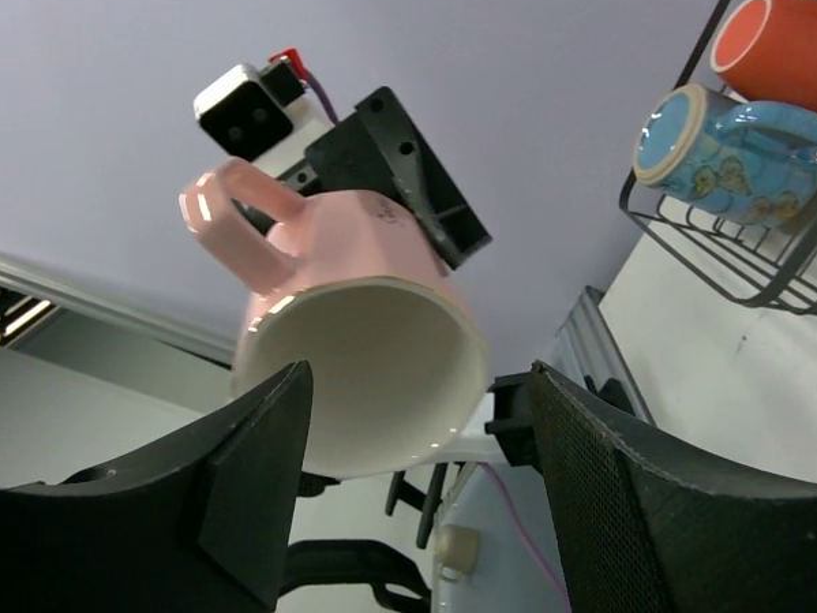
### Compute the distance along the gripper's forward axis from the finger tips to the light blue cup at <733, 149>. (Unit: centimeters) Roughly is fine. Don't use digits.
Twenty-five centimetres.

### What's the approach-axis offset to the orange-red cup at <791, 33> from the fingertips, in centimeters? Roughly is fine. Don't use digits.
Twenty-eight centimetres.

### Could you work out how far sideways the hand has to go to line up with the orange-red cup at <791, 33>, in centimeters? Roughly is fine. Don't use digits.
Twenty-five centimetres to the right.

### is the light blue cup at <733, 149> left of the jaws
No.

